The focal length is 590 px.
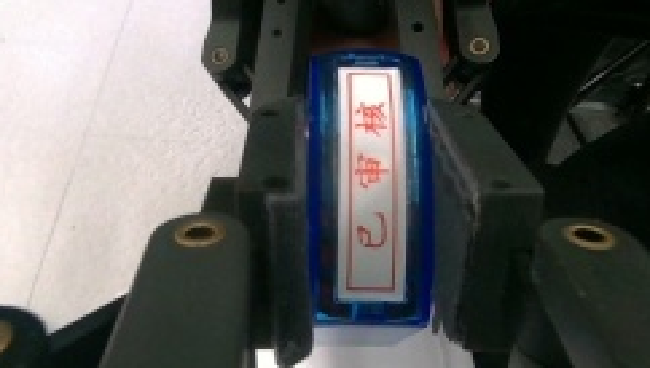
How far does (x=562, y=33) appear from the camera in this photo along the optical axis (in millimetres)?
385

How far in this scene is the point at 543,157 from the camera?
0.491 m

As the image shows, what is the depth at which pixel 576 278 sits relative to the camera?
0.069 metres

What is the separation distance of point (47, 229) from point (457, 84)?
212 millimetres

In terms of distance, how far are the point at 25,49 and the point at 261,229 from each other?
0.350 m

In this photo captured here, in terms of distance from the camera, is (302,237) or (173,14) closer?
(302,237)

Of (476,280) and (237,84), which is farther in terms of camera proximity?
(237,84)

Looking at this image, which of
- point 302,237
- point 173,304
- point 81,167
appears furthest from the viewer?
point 81,167

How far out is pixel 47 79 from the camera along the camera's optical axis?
354 mm

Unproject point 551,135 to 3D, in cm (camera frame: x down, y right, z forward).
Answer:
(-3.9, 18.4, 47.4)

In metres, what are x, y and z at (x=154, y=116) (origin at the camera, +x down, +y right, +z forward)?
(-0.039, -0.100, 0.344)

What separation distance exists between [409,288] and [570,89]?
15.33 inches

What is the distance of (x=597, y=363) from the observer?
0.060m

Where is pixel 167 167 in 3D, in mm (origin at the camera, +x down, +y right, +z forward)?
(-9, -86, 318)

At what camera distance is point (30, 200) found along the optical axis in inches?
11.47

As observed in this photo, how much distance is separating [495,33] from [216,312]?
12.5cm

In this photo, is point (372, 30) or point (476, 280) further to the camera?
point (372, 30)

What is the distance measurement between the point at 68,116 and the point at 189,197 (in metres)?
0.094

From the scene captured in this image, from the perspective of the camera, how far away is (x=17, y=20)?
1.274ft

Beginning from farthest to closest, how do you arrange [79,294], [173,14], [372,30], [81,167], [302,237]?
[173,14], [81,167], [79,294], [372,30], [302,237]

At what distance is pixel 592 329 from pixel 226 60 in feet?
0.407

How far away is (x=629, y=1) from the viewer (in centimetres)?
34.8

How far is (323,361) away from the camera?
0.253 meters
